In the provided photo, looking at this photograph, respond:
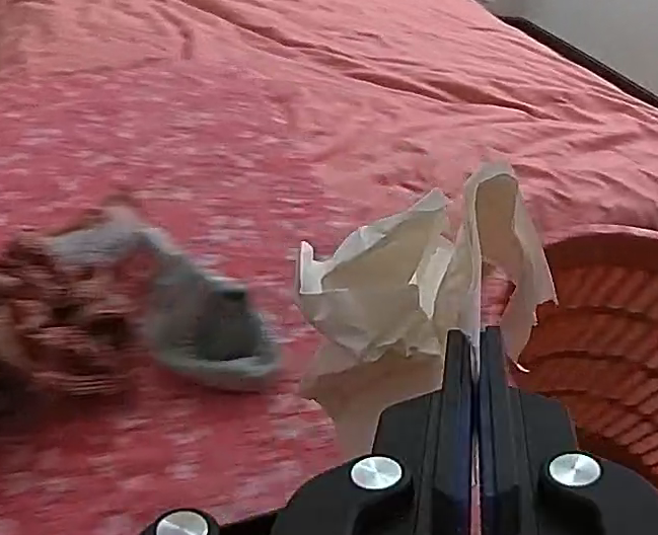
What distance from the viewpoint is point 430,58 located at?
138.5 centimetres

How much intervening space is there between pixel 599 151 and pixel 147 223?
95.0cm

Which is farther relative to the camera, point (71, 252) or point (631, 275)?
point (631, 275)

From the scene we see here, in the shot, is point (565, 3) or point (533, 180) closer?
point (533, 180)

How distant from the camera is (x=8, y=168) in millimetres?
401

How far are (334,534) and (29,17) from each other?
160.8 centimetres

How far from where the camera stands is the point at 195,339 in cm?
28.3

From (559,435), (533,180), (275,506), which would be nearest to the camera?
(559,435)

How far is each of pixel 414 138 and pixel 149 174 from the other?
2.236 ft

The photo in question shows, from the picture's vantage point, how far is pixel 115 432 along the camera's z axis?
0.860 ft

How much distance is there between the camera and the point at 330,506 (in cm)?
7.6

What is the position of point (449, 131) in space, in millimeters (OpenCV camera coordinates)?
(207, -237, 1054)

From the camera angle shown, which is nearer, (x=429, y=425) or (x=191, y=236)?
(x=429, y=425)

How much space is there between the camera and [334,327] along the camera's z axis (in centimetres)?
14.8

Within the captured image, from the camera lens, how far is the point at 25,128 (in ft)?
1.452

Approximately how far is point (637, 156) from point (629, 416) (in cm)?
74.2

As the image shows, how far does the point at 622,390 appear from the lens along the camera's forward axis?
1.675 feet

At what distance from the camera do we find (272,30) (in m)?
1.408

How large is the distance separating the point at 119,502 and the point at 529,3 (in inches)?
135.89

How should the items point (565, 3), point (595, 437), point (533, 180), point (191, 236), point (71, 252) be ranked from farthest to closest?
point (565, 3) → point (533, 180) → point (595, 437) → point (191, 236) → point (71, 252)

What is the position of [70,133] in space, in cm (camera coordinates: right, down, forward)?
(-20.3, -9.5, 44.5)

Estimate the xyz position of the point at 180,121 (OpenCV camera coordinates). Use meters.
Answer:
(-0.121, -0.112, 0.479)

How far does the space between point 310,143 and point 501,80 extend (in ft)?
1.889
